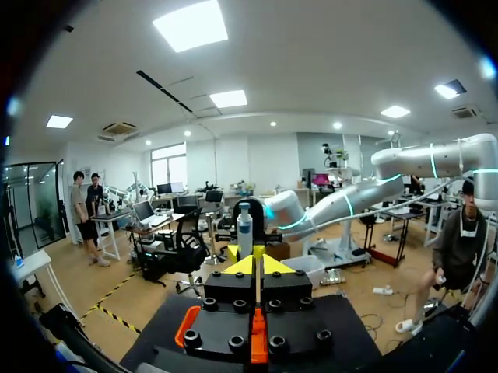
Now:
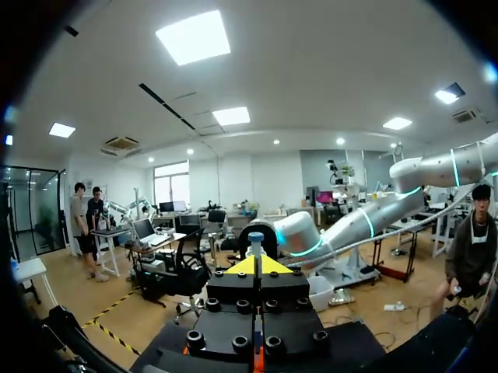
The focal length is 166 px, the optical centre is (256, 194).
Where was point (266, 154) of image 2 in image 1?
[263, 135]
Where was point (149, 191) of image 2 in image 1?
[147, 174]
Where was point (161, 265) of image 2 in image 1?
[160, 245]
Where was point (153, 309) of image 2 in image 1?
[154, 289]
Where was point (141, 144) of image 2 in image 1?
[138, 129]
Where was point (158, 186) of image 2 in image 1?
[155, 169]
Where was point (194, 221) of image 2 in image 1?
[192, 201]
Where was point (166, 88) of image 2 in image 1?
[164, 73]
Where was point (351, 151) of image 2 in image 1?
[348, 135]
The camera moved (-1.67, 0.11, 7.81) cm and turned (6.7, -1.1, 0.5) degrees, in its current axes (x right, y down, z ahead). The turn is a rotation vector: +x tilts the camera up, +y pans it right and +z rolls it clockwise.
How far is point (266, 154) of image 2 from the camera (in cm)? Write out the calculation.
Match in image 1: (263, 135)
Lens distortion: small
Corrected for the turn = (263, 135) rotated by (-6.7, 1.1, -0.5) degrees = (265, 156)
Shift in y = 156 - 154 = 2 px, too small to triangulate
Depth ≈ 506.3 cm
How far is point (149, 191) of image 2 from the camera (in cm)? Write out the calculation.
Match in image 1: (147, 174)
Lens distortion: too large to triangulate
Depth ≈ 511.3 cm
